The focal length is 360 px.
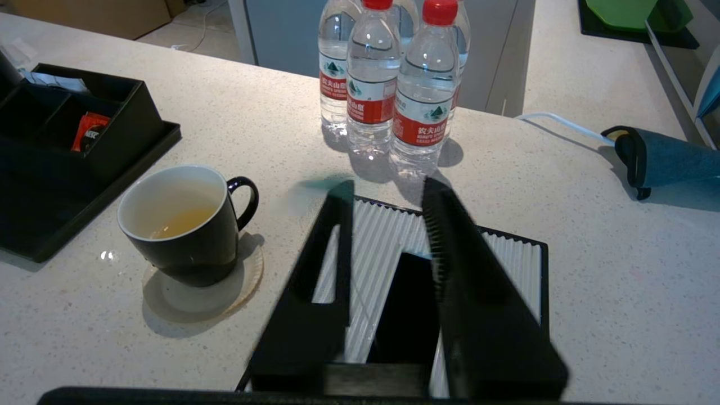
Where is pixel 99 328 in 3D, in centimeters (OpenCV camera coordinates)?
(-24.2, 11.4, 33.3)

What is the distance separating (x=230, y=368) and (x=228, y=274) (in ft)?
0.307

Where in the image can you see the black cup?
[180, 225]

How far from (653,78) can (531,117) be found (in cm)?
28.4

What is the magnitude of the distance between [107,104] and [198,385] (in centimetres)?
35.5

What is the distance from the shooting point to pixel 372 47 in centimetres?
38.3

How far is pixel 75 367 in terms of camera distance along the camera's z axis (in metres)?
0.309

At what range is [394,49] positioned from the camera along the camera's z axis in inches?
15.12

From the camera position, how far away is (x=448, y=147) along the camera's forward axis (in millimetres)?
505

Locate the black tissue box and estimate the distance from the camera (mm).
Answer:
(377,247), 209 mm

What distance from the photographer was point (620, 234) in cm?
40.0

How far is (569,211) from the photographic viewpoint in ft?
1.384

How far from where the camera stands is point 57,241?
38.1cm

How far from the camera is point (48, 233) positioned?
0.398m

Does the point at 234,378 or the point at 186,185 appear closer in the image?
the point at 234,378

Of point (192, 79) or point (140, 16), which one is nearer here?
point (192, 79)

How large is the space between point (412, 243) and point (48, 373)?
1.093ft

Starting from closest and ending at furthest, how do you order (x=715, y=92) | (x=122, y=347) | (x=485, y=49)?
(x=122, y=347) → (x=715, y=92) → (x=485, y=49)

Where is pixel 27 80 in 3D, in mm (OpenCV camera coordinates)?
(-430, -162, 464)

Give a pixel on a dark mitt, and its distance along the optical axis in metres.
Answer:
(664, 160), 0.406 metres
